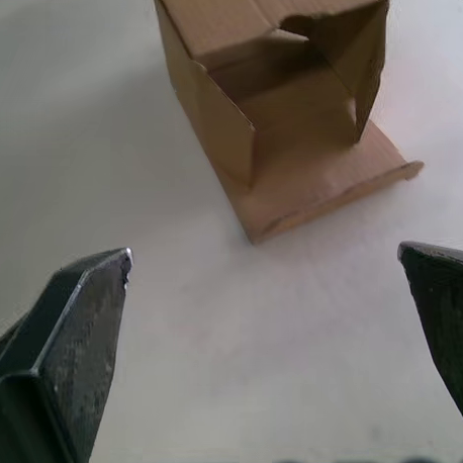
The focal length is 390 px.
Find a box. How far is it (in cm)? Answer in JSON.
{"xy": [298, 115], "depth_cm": 22.7}
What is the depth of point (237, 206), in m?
0.198
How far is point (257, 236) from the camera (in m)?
0.191
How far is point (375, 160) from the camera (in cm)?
21.1
